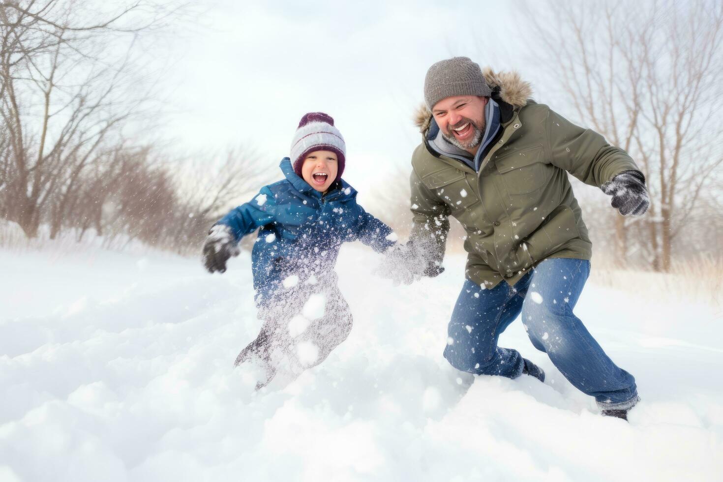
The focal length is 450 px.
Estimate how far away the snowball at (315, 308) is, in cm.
258.8
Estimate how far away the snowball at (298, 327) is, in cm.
258.6
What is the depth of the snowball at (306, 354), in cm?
245.3
